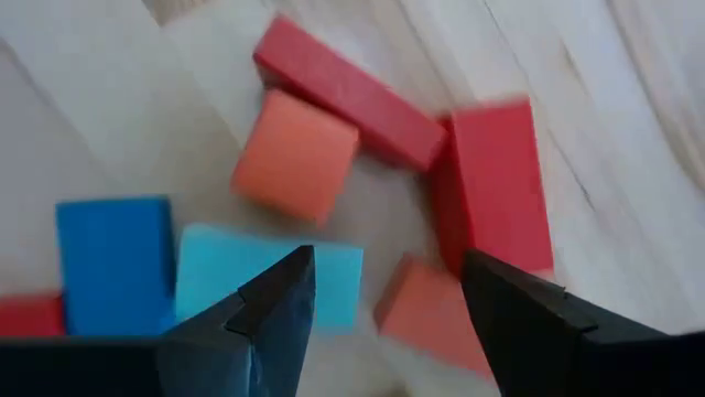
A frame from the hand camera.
### To come at the light blue block at x=234, y=260 from its side facing the gripper, should you approach it from its left or right, in the camera's view?
right

### Using only one horizontal arrow key, which one, left or right, walks a crosshair from the red bar at x=347, y=94 onto the red block at x=491, y=181?
right

### If something is placed just right of the orange block at x=294, y=154 in the picture, is it on the side of the orange block at x=294, y=154 that faces the red block at x=491, y=181?
yes

